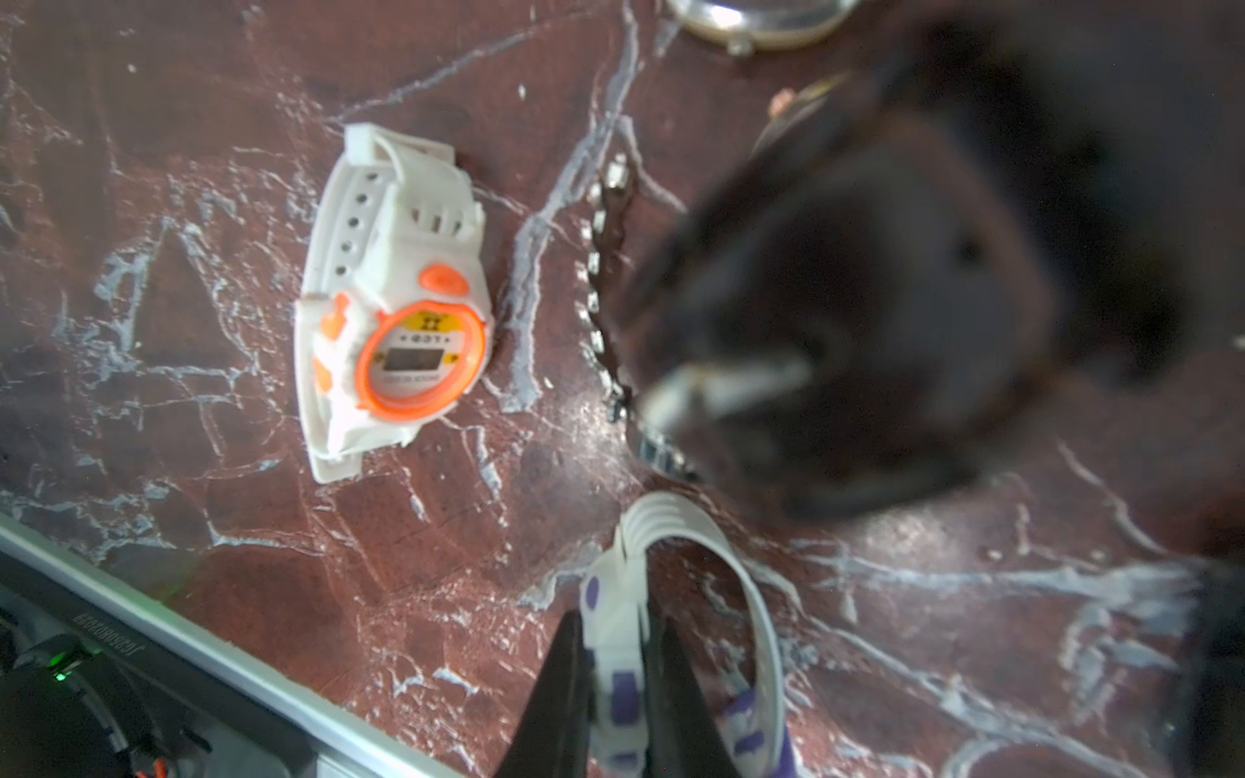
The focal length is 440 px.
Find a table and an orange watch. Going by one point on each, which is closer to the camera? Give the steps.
Table: at (202, 539), depth ≈ 15.2 cm
Orange watch: at (397, 303), depth ≈ 7.4 cm
Depths: 7.4 < 15.2
Closer: orange watch
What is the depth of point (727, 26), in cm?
7.1
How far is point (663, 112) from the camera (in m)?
0.079
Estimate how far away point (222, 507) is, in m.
0.145
